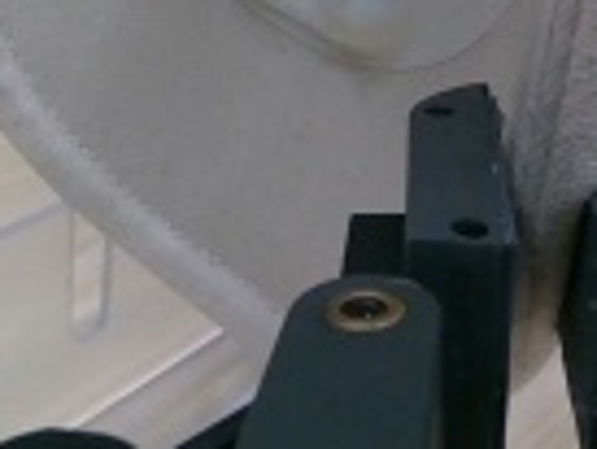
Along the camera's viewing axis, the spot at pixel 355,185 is 16.6 centimetres out.
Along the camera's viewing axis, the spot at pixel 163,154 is 17.6 centimetres out.
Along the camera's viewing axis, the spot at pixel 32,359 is 23.0 centimetres out.
